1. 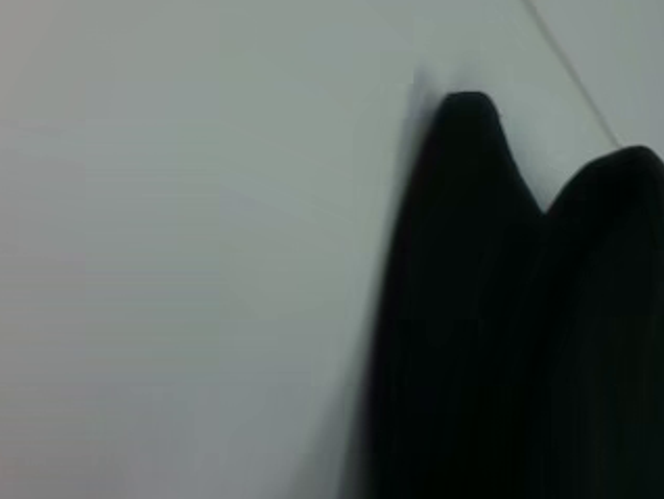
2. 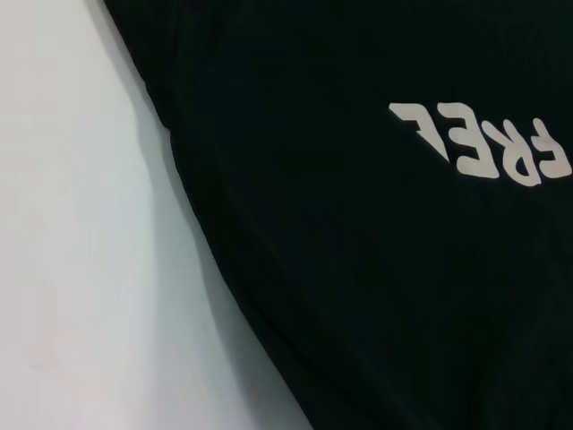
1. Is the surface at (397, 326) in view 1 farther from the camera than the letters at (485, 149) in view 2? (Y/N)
N
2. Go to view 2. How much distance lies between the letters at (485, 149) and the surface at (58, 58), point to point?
10 inches
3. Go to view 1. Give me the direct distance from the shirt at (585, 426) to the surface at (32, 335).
5 inches
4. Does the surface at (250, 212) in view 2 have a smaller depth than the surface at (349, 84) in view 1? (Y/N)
Y
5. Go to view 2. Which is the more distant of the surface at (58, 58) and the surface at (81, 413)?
The surface at (58, 58)
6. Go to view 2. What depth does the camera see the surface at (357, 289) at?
10 inches
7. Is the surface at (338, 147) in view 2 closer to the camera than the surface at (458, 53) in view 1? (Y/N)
Y
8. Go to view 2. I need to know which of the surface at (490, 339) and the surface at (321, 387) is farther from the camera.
The surface at (490, 339)
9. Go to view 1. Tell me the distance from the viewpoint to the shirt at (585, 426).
11 inches
